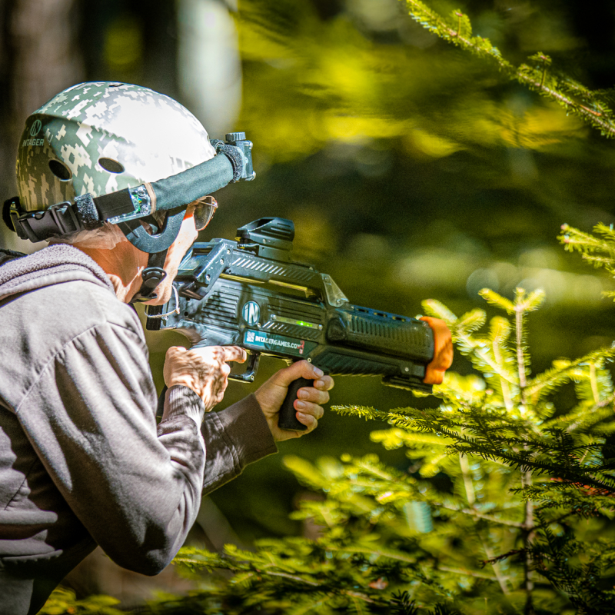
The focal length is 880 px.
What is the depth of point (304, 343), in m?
1.47
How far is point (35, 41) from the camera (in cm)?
182.6
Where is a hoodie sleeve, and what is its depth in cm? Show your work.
Pixel: (124, 445)
Edges: (64, 346), (182, 542)
Size in pixels = √((182 - 64)² + (542 - 346)²) = 229 px
Physical size ≈ 28.9 cm
Depth = focal length · physical size / size in pixels = 880 · 28.9 / 229 = 111.1 cm
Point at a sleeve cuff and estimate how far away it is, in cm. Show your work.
Pixel: (247, 430)
Edges: (235, 403), (260, 458)
Size in pixels = √((260 - 235)² + (458 - 403)²) = 60 px
Physical size ≈ 9.8 cm
Depth = focal length · physical size / size in pixels = 880 · 9.8 / 60 = 143.7 cm
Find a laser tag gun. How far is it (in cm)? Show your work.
Pixel: (294, 317)
Edges: (178, 275), (446, 367)
Size in pixels = √((446 - 178)² + (367 - 275)²) = 283 px
Physical size ≈ 46.8 cm
Depth = focal length · physical size / size in pixels = 880 · 46.8 / 283 = 145.5 cm
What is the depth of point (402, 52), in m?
1.75
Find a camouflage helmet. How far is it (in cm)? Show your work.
Pixel: (105, 143)
Edges: (18, 161), (199, 123)
Size in pixels = √((199 - 18)² + (161 - 123)²) = 185 px
Physical size ≈ 26.4 cm
Depth = focal length · physical size / size in pixels = 880 · 26.4 / 185 = 125.6 cm
